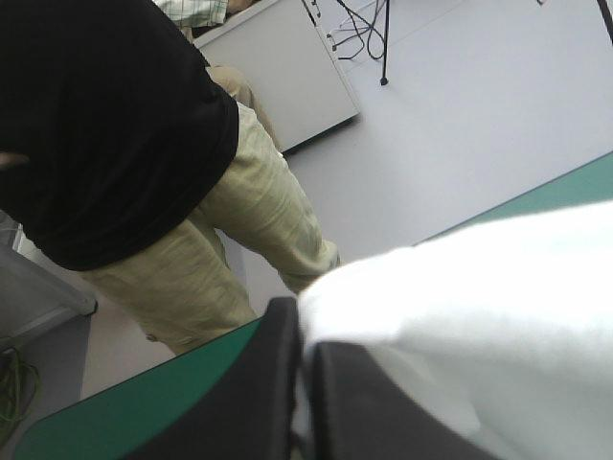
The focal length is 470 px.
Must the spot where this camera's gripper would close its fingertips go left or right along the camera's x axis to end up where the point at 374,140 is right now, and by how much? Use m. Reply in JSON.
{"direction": "right", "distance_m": 0.268}

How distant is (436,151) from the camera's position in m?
1.61

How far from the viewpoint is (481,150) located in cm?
151.7

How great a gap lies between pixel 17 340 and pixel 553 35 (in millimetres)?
2285

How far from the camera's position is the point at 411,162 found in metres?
1.63

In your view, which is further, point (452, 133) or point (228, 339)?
point (452, 133)

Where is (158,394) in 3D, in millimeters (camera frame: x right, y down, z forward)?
(-148, 194, 491)

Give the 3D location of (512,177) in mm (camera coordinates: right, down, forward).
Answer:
(616, -84, 1397)

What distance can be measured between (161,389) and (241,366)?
46.0 cm

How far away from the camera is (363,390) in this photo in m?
0.08

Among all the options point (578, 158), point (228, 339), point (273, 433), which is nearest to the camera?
point (273, 433)

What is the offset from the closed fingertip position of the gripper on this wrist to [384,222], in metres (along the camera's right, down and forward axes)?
(0.262, 0.021, 1.402)

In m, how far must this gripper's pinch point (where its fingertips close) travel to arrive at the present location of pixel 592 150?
1.46

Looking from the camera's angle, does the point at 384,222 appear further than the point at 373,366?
Yes

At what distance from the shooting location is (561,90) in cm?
151.1

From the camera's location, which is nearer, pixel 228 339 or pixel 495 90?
pixel 228 339

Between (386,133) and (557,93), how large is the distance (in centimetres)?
56.6

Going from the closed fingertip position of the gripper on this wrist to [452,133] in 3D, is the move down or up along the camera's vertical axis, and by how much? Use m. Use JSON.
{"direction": "up", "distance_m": 0.280}

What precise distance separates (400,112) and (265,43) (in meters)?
0.57

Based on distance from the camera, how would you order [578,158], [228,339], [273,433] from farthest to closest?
1. [578,158]
2. [228,339]
3. [273,433]

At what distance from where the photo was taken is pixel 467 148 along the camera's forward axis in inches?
61.09

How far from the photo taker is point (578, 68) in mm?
1536

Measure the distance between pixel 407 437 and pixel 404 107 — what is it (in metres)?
1.84

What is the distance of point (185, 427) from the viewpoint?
0.07 meters

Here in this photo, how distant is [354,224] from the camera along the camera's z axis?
1.58 m

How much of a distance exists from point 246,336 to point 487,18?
1.85m

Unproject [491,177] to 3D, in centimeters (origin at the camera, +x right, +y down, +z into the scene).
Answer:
(56.9, -8.7, 143.4)
